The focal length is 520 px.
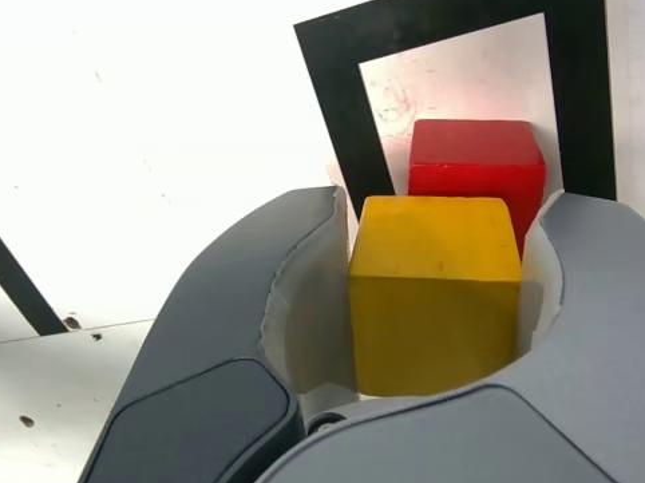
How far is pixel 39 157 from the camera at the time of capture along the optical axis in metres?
0.23

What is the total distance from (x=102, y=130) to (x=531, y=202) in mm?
165

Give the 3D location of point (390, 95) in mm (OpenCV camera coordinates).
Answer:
(24, -52, 184)

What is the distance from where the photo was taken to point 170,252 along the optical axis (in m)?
0.24

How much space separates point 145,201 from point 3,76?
0.07 meters

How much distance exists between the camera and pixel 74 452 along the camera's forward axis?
0.34 m

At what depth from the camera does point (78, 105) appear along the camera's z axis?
8.20 inches

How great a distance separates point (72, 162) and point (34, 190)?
27mm

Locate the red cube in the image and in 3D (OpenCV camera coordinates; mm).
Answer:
(479,166), at (45, -22, 148)

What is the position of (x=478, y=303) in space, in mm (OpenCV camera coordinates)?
(35, 14, 116)

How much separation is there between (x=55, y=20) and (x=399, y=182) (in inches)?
5.47

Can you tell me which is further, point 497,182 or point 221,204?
point 221,204

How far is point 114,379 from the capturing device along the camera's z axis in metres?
0.29

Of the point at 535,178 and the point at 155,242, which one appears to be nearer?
the point at 535,178

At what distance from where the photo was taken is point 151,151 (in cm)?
21.4

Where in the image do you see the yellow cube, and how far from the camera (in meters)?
[435, 293], 0.117 meters

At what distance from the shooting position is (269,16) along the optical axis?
177mm

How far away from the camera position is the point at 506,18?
16.3cm

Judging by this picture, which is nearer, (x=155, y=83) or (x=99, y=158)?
(x=155, y=83)
